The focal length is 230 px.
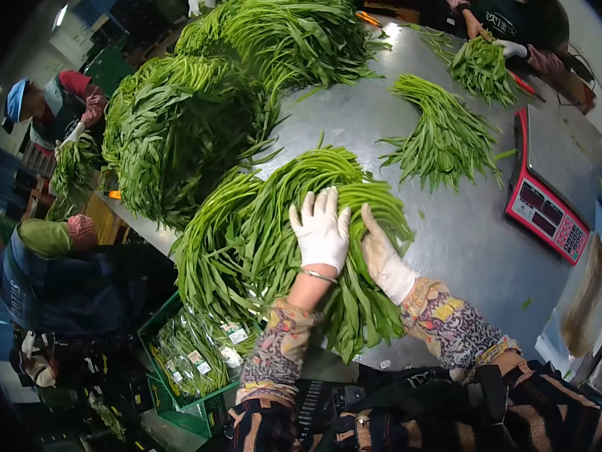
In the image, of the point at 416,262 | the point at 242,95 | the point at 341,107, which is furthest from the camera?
the point at 341,107

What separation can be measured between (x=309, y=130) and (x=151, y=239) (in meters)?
0.547

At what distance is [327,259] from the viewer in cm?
33.0

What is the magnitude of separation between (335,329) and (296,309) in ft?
0.442

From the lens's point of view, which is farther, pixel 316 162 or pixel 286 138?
pixel 286 138

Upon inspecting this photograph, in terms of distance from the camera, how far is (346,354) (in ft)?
1.269

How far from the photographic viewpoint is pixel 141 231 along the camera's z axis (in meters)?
0.614

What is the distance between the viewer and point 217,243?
45.1 cm

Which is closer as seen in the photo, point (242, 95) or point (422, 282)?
point (422, 282)

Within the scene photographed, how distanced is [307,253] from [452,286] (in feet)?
0.964

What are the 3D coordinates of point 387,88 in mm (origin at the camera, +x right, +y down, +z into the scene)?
(224, -369, 507)

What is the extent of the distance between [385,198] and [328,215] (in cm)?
11.2

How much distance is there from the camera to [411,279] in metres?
0.308

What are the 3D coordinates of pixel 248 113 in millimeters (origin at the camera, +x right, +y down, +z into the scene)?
(-133, -276, 511)

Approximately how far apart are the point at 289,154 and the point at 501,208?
1.677ft

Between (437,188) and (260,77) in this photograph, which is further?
(260,77)

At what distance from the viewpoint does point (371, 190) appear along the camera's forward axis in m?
0.389

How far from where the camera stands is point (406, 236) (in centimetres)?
40.1

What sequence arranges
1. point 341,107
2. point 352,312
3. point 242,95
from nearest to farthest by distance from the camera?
point 352,312
point 242,95
point 341,107

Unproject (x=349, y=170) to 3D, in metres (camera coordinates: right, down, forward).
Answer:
(0.093, -0.107, 0.431)

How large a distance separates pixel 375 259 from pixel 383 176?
7.73 inches

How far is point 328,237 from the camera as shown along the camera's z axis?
13.27 inches

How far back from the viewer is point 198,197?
0.518 meters
